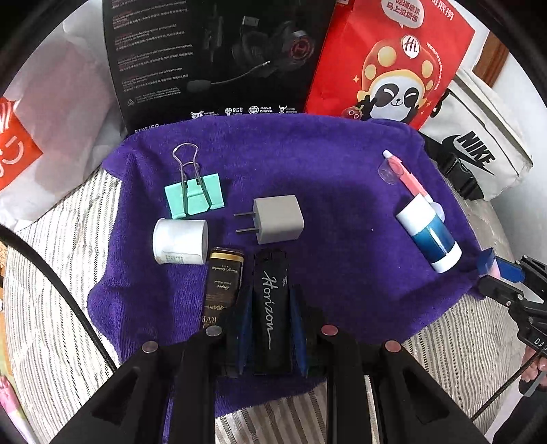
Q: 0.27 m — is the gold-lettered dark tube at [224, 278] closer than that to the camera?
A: Yes
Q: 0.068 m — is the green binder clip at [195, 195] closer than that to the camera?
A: No
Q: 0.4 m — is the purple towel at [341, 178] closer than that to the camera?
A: Yes
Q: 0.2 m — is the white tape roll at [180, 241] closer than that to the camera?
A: Yes
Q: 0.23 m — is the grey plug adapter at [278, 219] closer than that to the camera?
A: Yes
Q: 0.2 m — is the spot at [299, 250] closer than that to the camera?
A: Yes
